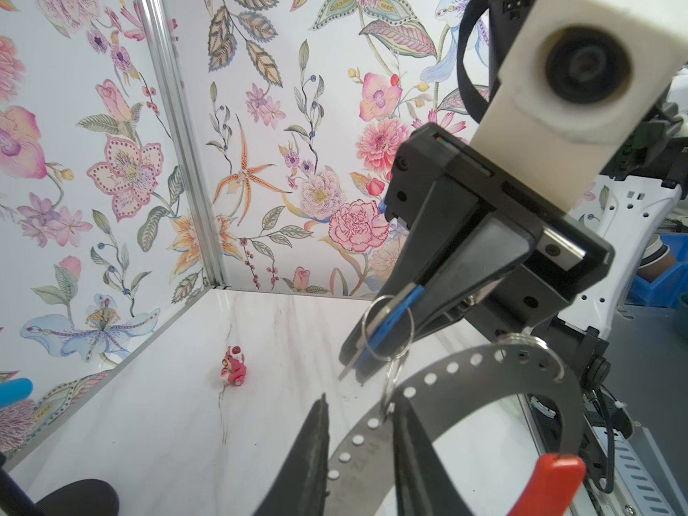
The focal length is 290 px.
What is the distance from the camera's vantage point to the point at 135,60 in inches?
24.04

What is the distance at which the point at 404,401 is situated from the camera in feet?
0.292

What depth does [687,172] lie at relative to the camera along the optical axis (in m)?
0.301

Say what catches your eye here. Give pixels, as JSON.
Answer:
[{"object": "keyring", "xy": [412, 330]}]

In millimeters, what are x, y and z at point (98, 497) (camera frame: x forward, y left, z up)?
(376, 295, -271)

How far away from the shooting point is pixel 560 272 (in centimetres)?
12.2

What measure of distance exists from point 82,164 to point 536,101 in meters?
0.703

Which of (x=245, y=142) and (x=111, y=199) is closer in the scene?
(x=111, y=199)

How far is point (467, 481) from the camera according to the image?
0.362 metres

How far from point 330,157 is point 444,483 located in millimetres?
670

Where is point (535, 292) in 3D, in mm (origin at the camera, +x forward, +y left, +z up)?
(127, -88, -14)

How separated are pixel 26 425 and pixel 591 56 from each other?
74.7 cm

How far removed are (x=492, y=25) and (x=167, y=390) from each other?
0.630m

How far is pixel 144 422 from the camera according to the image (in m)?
0.473

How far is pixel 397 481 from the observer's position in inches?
3.26

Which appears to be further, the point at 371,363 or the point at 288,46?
the point at 288,46

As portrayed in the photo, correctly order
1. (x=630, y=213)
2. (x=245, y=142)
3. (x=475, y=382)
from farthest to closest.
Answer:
(x=245, y=142)
(x=630, y=213)
(x=475, y=382)

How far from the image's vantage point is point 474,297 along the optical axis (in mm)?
138
